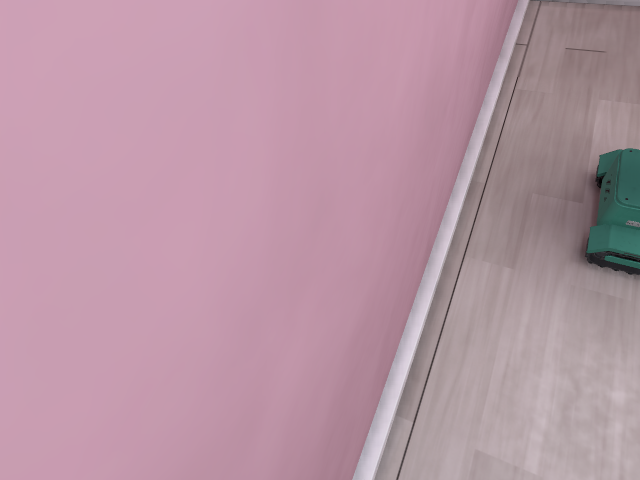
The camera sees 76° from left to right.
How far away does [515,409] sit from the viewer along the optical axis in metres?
1.23

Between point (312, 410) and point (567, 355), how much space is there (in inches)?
43.40

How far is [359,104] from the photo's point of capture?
393mm

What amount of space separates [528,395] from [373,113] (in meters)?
1.16

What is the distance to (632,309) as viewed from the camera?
1336 mm

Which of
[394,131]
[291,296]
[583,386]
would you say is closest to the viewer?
[291,296]

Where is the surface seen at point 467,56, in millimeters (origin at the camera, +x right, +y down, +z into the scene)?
(357, -444, 989)

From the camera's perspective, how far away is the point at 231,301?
27.0 cm

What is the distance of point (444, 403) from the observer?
1270 mm

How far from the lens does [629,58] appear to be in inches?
77.95

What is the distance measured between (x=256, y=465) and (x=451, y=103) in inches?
33.70

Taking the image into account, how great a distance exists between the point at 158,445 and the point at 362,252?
36.8 cm

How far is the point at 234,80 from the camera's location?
0.700 feet

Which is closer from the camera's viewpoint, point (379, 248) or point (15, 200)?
point (15, 200)

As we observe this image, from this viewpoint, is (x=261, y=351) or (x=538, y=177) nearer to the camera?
(x=261, y=351)

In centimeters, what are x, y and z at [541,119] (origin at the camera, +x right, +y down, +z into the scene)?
(100.4, -54.6, 185.3)

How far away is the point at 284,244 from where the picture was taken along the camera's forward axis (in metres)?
0.32

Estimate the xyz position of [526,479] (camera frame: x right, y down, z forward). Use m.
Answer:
(0.572, 0.663, 1.132)

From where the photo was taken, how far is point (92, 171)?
15.2 centimetres

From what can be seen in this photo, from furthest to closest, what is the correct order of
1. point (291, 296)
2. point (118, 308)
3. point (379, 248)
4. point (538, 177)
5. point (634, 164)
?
point (538, 177)
point (634, 164)
point (379, 248)
point (291, 296)
point (118, 308)

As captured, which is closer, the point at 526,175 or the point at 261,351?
the point at 261,351

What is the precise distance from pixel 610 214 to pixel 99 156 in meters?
1.59

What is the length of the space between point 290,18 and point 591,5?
2773 mm
